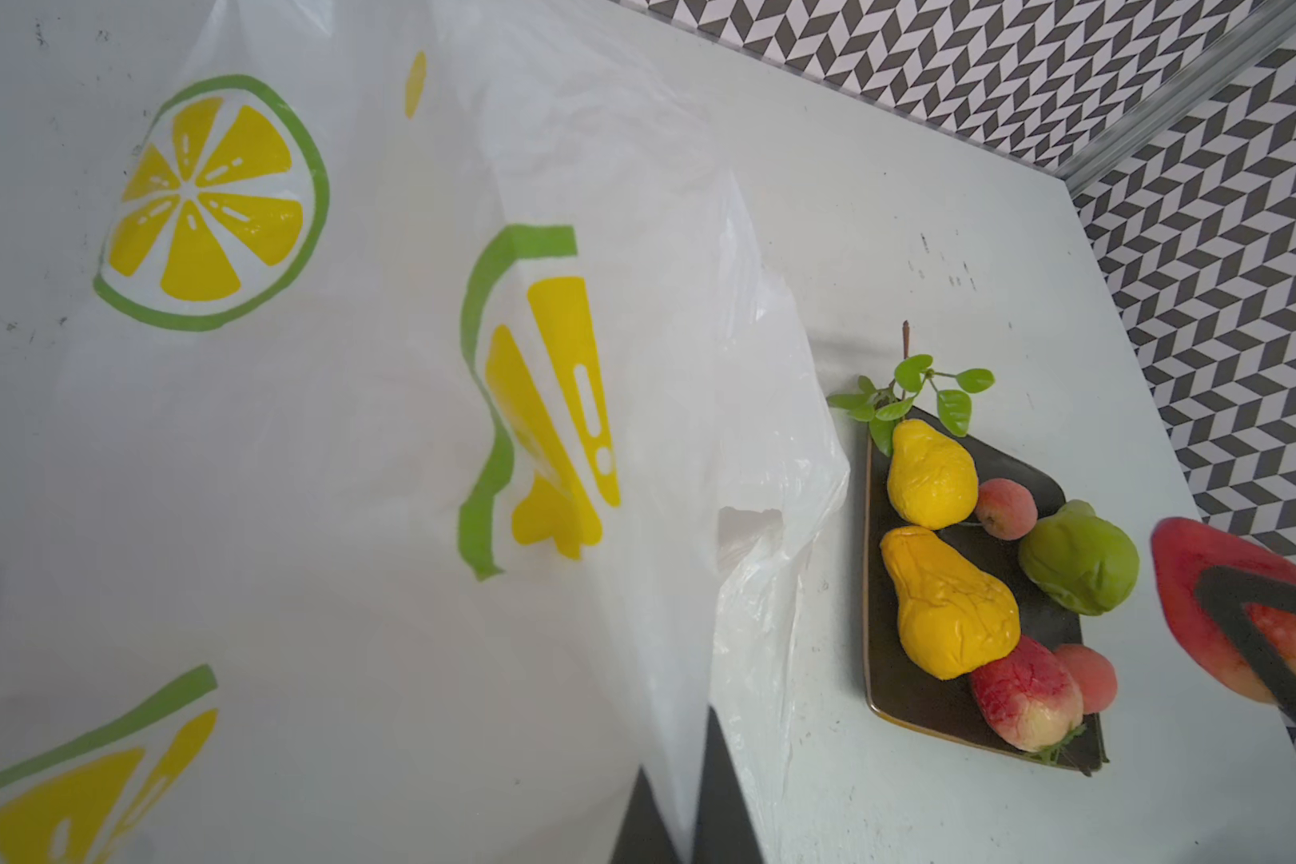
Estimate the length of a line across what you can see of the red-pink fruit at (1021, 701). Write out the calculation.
Physical size ≈ 5.8 cm
Endpoints: (989, 725), (1068, 669)
Size in pixels = √((1068 − 989)² + (725 − 669)²) = 97 px
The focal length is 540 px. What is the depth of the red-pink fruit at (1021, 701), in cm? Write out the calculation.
Depth = focal length × physical size / size in pixels = 540 × 5.8 / 97 = 32.3 cm
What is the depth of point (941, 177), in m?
0.577
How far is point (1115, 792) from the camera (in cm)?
37.9
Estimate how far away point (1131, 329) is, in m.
0.672
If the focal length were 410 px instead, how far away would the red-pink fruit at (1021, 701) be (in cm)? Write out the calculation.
Depth = focal length × physical size / size in pixels = 410 × 5.8 / 97 = 24.5 cm
